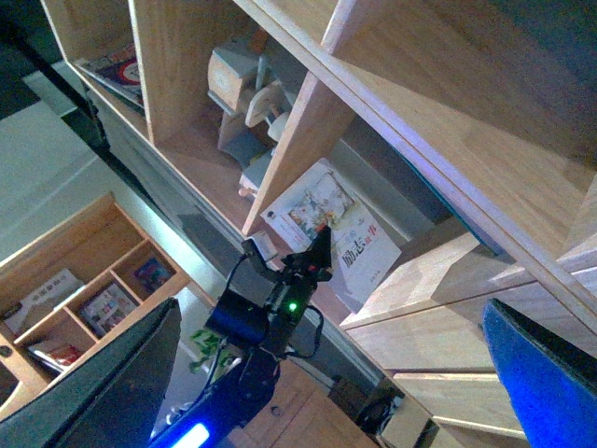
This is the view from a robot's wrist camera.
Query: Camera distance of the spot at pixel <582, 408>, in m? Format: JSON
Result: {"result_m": 0.070}
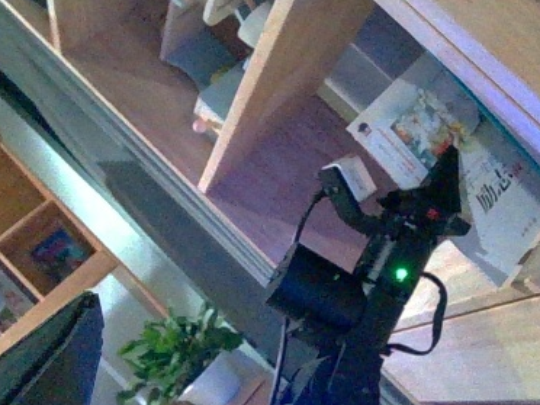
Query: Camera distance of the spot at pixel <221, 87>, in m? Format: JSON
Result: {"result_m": 0.858}
